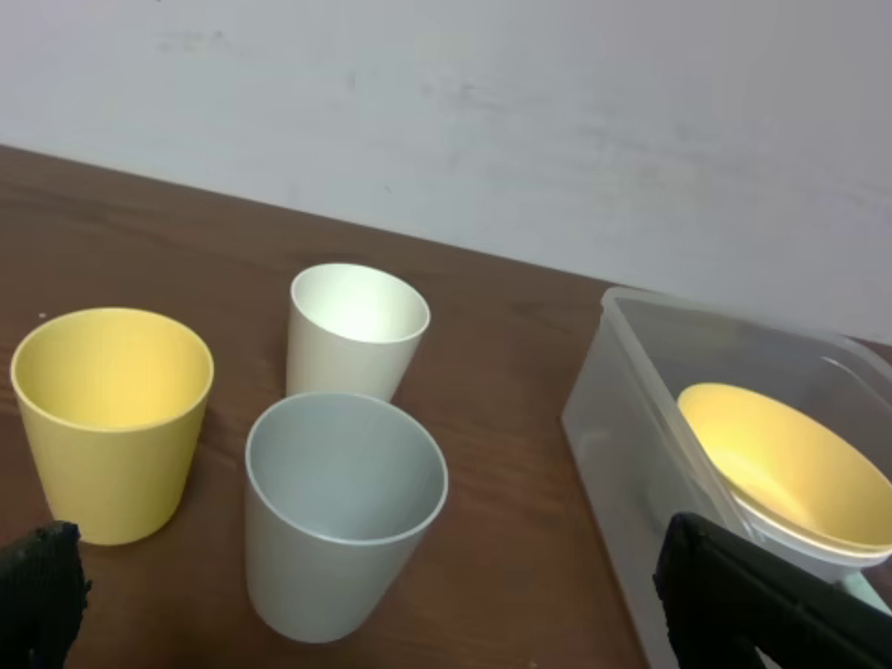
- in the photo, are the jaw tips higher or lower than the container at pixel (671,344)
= lower
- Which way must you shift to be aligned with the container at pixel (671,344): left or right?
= right
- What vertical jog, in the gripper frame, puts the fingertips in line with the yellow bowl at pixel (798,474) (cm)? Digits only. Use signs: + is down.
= 15.8
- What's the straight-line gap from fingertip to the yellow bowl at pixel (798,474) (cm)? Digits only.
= 37.2
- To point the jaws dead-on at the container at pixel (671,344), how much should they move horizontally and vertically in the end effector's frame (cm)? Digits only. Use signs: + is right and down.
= 19.7, 9.9
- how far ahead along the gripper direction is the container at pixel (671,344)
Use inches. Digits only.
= 10.5
